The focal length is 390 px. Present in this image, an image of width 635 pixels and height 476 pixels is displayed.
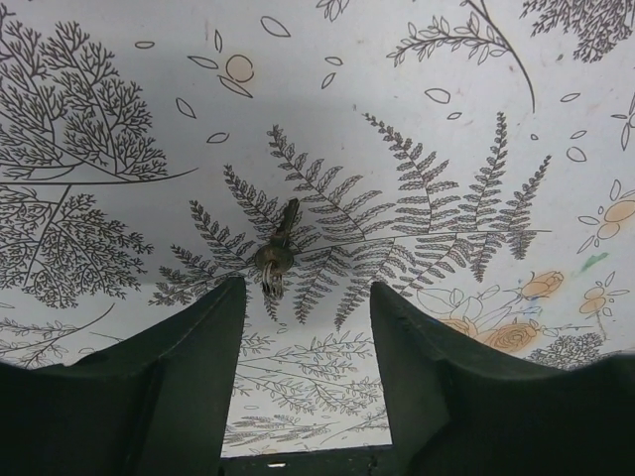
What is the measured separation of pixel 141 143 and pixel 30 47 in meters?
0.03

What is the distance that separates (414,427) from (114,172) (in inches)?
4.36

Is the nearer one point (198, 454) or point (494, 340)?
point (198, 454)

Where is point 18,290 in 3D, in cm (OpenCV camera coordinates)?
(-11.0, 1.8, 14.5)

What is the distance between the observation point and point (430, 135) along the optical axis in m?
0.12

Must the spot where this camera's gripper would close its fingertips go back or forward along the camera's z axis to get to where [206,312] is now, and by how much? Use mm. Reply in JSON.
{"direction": "back", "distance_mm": 44}

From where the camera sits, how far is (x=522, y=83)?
117mm

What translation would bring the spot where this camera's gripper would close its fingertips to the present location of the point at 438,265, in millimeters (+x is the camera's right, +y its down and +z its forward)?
(55, -8, 13)

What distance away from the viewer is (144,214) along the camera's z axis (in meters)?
0.13

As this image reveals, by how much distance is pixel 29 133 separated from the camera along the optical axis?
0.11m

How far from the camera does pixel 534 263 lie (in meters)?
0.17

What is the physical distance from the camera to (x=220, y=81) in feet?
0.35

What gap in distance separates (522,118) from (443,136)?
0.086 ft

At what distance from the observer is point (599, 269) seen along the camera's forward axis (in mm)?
175

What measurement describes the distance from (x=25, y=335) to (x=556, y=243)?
226 mm

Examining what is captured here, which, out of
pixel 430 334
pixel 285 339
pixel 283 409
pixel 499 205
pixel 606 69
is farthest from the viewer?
pixel 283 409

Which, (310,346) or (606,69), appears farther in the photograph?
(310,346)

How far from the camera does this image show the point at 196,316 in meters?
0.10

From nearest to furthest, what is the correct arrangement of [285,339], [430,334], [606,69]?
[430,334] → [606,69] → [285,339]

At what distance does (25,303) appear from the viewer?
15.0cm

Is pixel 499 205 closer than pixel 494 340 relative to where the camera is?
Yes

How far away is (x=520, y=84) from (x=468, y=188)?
3.7cm

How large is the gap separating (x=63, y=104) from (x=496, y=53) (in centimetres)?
12.2

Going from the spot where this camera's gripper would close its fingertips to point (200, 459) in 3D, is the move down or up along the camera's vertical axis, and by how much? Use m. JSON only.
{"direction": "down", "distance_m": 0.036}

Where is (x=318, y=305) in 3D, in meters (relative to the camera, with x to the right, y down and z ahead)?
(0.004, 0.028, 0.170)

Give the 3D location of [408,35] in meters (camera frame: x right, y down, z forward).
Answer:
(0.027, -0.056, 0.105)

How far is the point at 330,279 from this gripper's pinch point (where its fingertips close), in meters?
0.01
